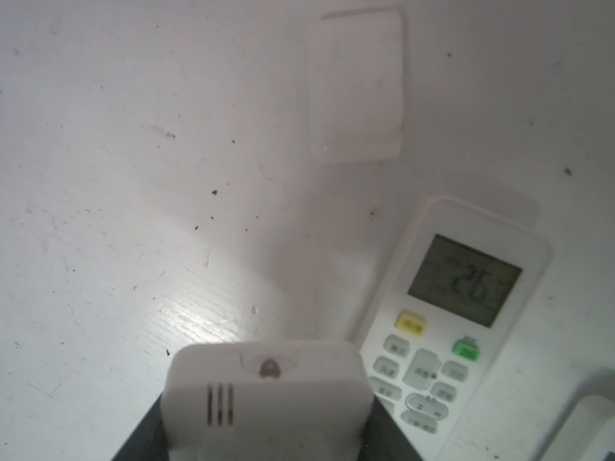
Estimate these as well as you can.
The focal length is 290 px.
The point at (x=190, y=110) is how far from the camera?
about 125 mm
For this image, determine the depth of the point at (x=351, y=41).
about 116 mm
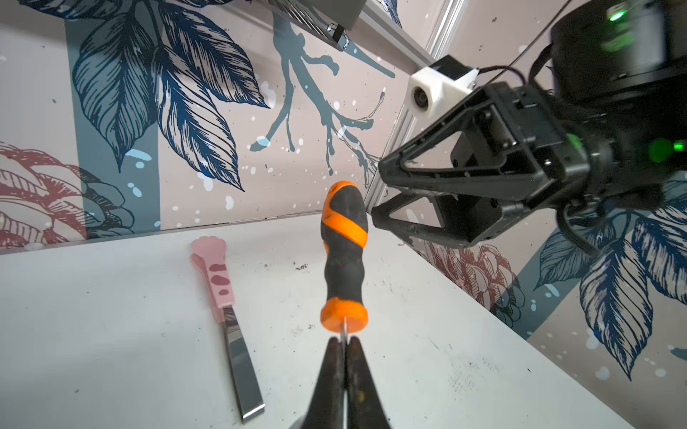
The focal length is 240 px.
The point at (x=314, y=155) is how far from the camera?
about 579 mm
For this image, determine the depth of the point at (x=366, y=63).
about 542 mm
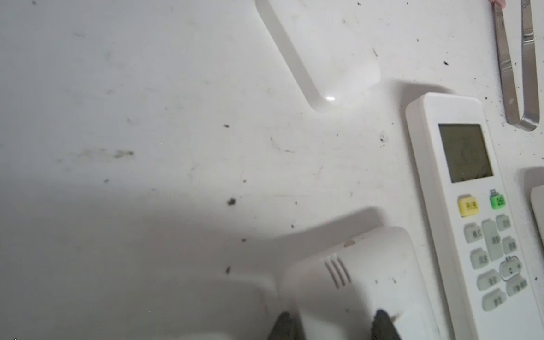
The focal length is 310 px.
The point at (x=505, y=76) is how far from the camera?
about 198 mm
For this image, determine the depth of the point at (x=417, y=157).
about 136 mm
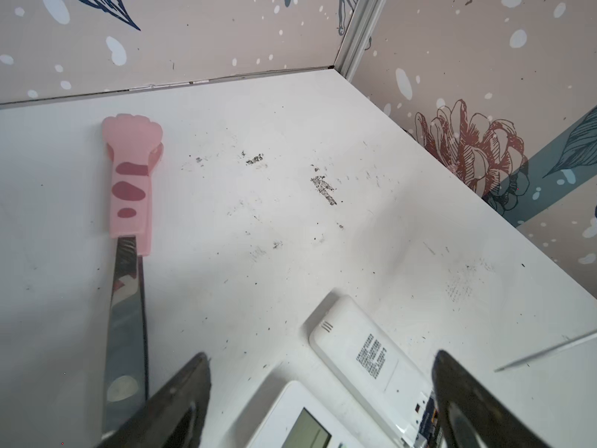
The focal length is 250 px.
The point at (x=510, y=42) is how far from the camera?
about 381 mm
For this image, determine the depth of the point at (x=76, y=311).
about 182 mm
